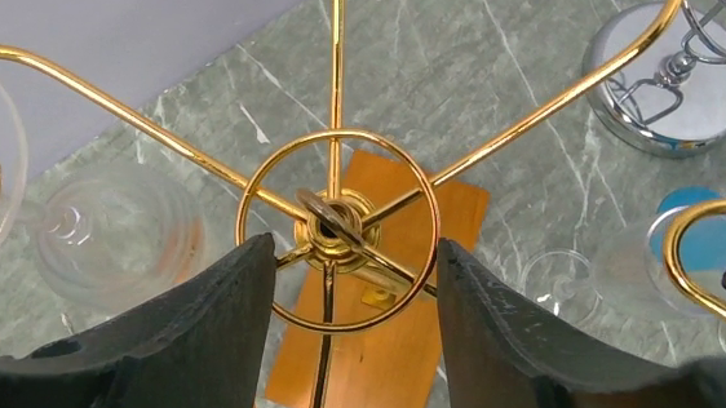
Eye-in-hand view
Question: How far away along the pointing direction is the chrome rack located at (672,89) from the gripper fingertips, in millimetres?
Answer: Around 295 millimetres.

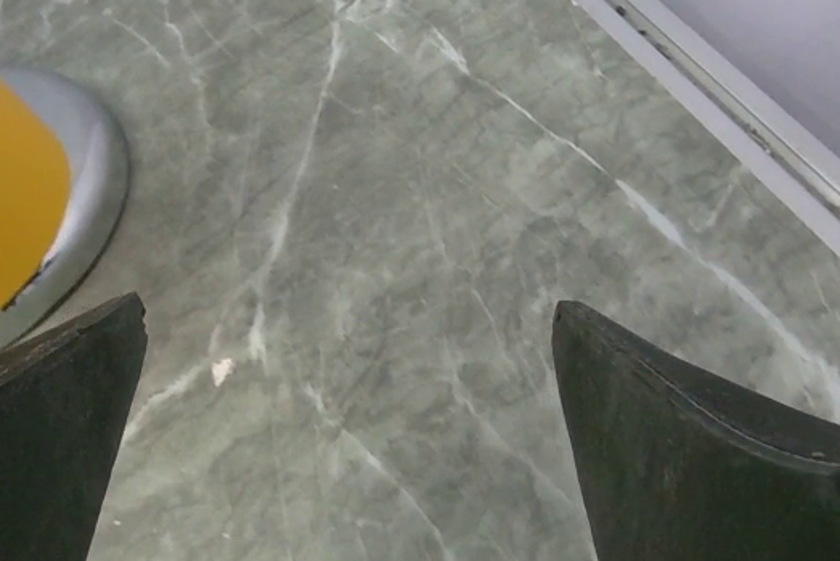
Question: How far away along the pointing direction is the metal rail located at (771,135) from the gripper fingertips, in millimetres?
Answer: Around 116 millimetres.

